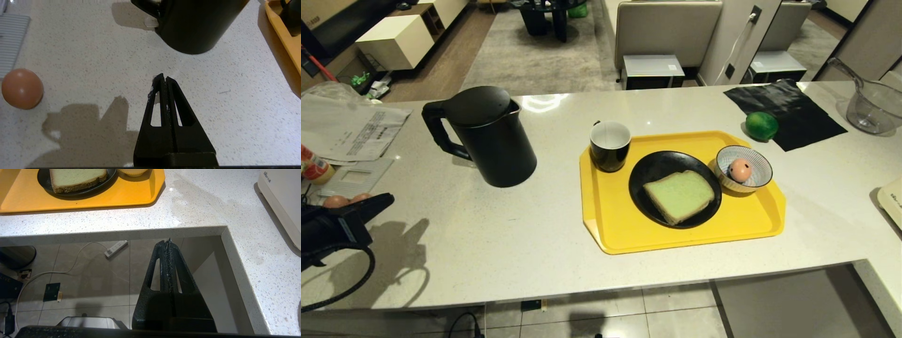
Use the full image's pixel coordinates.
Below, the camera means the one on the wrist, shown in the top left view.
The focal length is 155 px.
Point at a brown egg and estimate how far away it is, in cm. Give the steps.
Location: (22, 89)
Opposite edges: (14, 107), (30, 70)
Span in pixels = sqrt((30 - 14)**2 + (107 - 70)**2) = 40 px
True span ~ 5.4 cm
Depth = focal length * true span / span in pixels = 155 * 5.4 / 40 = 20.9 cm
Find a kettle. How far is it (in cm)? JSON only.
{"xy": [197, 26], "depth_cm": 23.8}
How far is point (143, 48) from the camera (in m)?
0.296
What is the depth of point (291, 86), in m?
0.311
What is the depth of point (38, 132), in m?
0.223
